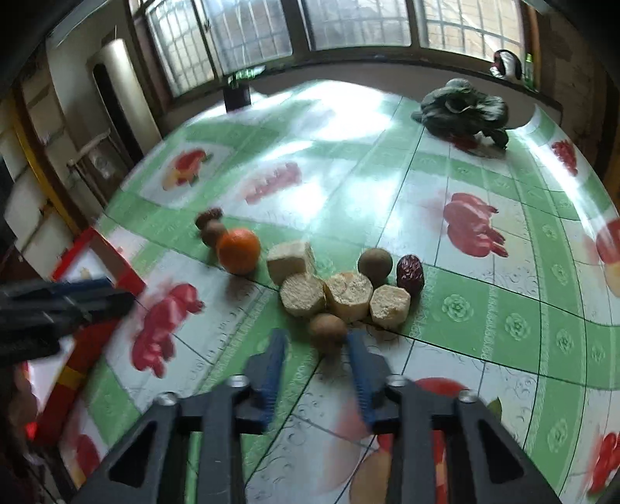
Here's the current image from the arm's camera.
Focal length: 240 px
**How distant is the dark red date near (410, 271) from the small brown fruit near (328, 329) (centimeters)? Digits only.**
6.4

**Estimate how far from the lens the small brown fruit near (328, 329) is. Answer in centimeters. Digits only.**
12.6

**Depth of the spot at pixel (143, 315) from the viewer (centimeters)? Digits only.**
18.0

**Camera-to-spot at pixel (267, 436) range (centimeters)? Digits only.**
11.1

